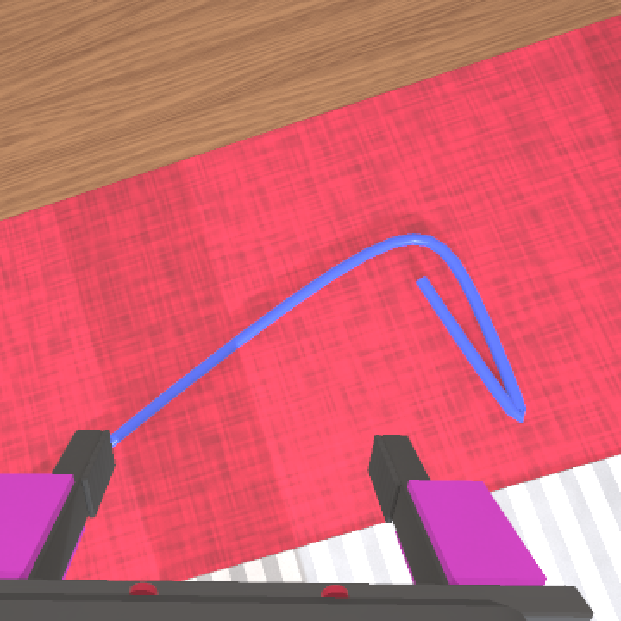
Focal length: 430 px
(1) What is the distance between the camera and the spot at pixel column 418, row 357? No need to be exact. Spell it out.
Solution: two hundred fifty-five millimetres
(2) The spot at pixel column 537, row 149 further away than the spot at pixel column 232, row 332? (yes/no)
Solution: yes
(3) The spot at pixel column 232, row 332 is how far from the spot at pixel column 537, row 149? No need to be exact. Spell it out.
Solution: two hundred eighteen millimetres
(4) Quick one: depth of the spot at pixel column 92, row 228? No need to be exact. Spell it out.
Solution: two hundred sixty-four millimetres
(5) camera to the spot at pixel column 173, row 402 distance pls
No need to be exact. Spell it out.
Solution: two hundred thirty-seven millimetres
